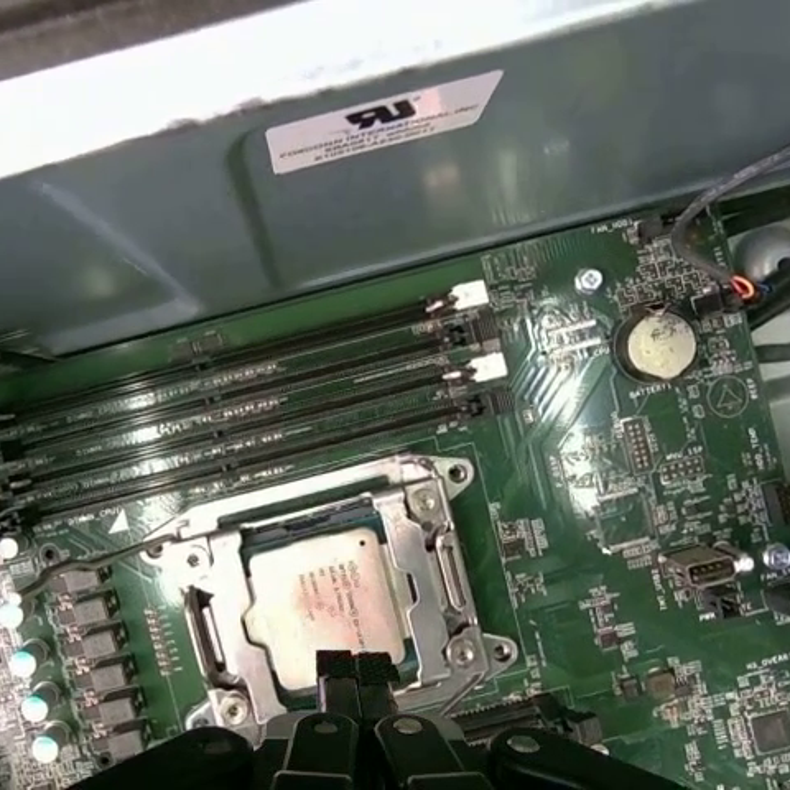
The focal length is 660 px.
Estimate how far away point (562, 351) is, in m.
0.195
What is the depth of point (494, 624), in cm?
19.7
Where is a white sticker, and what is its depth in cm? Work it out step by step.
Location: (443, 107)
Edges: (270, 152), (490, 95)
Apparent size = √((490 - 270)² + (152 - 95)²) = 227 px
Physical size ≈ 3.0 cm
Depth = focal length · physical size / apparent size = 660 · 3.0 / 227 = 8.7 cm
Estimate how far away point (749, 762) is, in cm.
19.6
